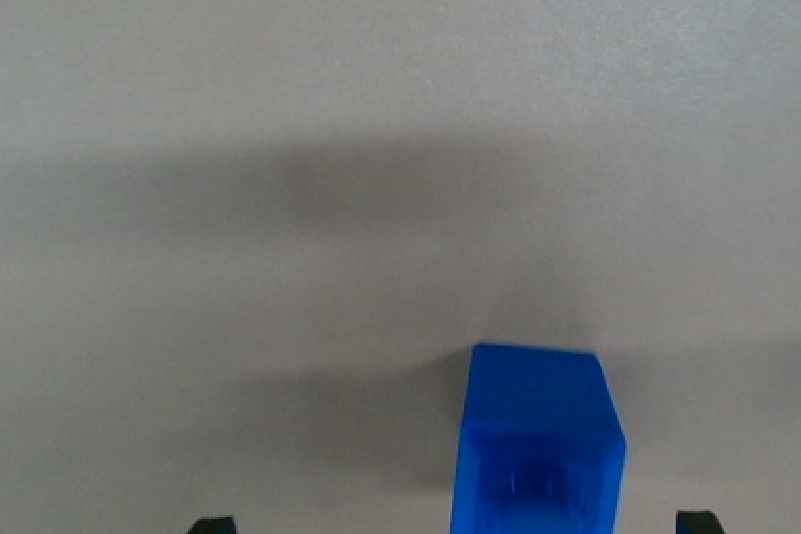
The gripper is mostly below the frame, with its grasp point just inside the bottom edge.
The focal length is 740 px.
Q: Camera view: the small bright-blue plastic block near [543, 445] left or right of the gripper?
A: Looks like right.
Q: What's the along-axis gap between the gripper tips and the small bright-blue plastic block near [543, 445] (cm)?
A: Something like 4.1 cm.
